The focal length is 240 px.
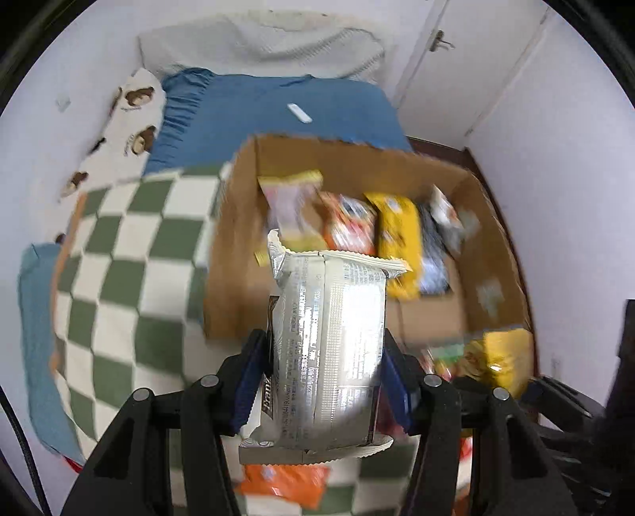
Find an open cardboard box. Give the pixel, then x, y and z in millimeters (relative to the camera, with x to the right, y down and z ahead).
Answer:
(234, 286), at (-86, 20, 242)

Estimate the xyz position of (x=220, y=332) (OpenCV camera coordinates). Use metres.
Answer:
(-0.084, 0.056, 0.194)

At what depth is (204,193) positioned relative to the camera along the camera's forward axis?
13.00 inches

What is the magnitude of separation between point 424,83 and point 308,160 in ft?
5.33

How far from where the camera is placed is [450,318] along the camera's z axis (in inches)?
11.99

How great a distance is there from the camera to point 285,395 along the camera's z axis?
0.09 meters

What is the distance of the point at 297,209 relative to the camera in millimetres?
286

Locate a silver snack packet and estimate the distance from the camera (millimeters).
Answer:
(329,337), 97 millimeters

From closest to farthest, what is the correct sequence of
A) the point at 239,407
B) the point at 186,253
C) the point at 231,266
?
the point at 239,407, the point at 231,266, the point at 186,253

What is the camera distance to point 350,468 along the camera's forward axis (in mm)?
240

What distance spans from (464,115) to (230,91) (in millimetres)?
1717

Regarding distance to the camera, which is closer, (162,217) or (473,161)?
(162,217)

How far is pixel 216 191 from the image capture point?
1.096 feet

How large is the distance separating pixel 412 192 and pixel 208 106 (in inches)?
42.24

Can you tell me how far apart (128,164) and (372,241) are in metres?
0.98

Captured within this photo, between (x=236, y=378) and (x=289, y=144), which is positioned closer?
(x=236, y=378)

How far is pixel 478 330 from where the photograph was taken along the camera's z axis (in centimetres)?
28.6

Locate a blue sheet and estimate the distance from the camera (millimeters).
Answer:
(286, 115), 935 millimeters

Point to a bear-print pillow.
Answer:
(127,134)

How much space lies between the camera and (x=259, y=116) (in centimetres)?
91.1

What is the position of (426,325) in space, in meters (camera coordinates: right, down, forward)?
(0.142, 0.077, 0.297)
